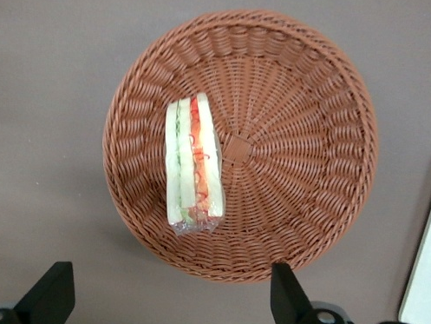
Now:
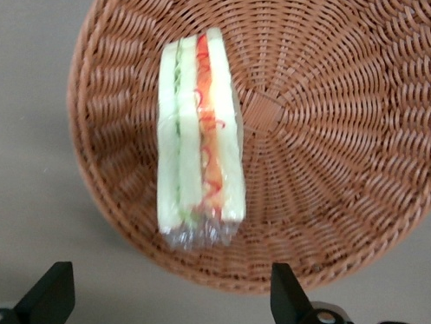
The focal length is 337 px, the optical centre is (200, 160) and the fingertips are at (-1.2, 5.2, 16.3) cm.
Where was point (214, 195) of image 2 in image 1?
[203, 201]
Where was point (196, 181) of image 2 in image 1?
[191, 192]
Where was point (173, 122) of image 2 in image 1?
[175, 155]
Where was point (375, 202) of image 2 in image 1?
[322, 212]
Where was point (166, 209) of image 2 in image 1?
[172, 211]
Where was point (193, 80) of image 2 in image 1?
[188, 128]
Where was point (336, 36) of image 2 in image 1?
[285, 96]
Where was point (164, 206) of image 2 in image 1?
[171, 209]
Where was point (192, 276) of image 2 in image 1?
[190, 269]
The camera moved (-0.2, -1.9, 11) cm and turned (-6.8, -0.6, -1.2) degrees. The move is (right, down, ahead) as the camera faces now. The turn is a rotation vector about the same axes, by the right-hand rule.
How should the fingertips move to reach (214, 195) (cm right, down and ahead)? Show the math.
In image 1: (203, 201)
Lens distortion: small
Corrected for the turn = (203, 201) rotated by (6.8, 0.6, 1.2) degrees = (206, 161)
Disparity in y = 161 - 195 = -34 px
Pixels from centre = 161 - 160 = 1 px
Depth = (focal length * move down - pixels from centre * move ahead) / disparity = (337 * (-1.9) - 1 * 11) / (-34) = (-640.3 - 11) / (-34) = -651.3 / (-34) = 19.2 cm
Right of the camera = (x - centre x) * depth / focal length = (214 - 200) * 19.2 / 337 = 0.8 cm
Down from the camera = (y - centre y) * depth / focal length = (195 - 160) * 19.2 / 337 = 2.0 cm
Offset = (right, down, depth) - fingertips = (0.8, 2.0, 19.2) - (-1.2, 5.2, 16.3) = (2.0, -3.2, 2.9) cm
Is that point where the fingertips would close? no
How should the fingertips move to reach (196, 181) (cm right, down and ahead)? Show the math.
In image 1: (191, 192)
Lens distortion: small
Corrected for the turn = (191, 192) rotated by (6.8, 0.6, 1.2) degrees = (194, 152)
Disparity in y = 152 - 181 = -29 px
Pixels from centre = 152 - 160 = -8 px
Depth = (focal length * move down - pixels from centre * move ahead) / disparity = (337 * (-1.9) - (-8) * 11) / (-29) = (-640.3 - (-88)) / (-29) = -552.3 / (-29) = 19.0 cm
Right of the camera = (x - centre x) * depth / focal length = (196 - 200) * 19.0 / 337 = -0.2 cm
Down from the camera = (y - centre y) * depth / focal length = (181 - 160) * 19.0 / 337 = 1.2 cm
Offset = (right, down, depth) - fingertips = (-0.2, 1.2, 19.0) - (-1.2, 5.2, 16.3) = (1.0, -4.0, 2.7) cm
Is that point where the fingertips would close? no
